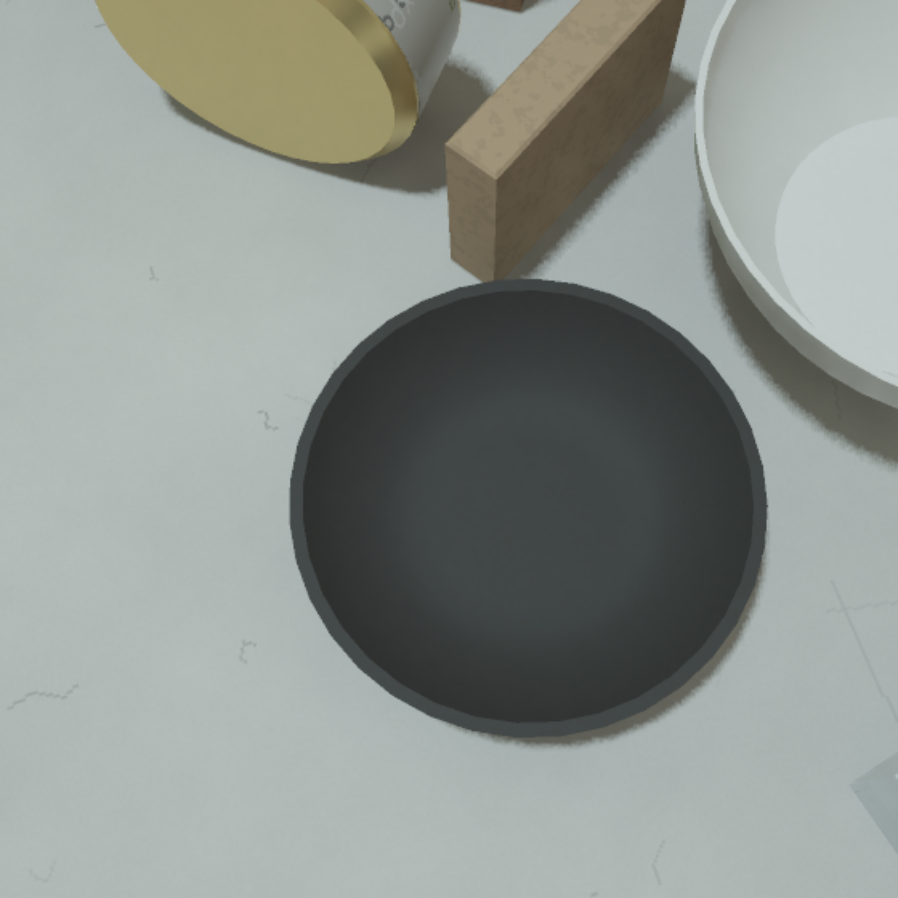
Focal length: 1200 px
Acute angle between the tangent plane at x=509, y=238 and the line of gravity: 0 deg
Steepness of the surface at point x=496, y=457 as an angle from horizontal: 0 deg
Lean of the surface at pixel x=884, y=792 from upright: 0 deg
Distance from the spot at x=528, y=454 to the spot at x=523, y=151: 72 millimeters
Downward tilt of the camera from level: 71 deg
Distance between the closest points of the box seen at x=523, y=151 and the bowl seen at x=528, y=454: 9 millimeters
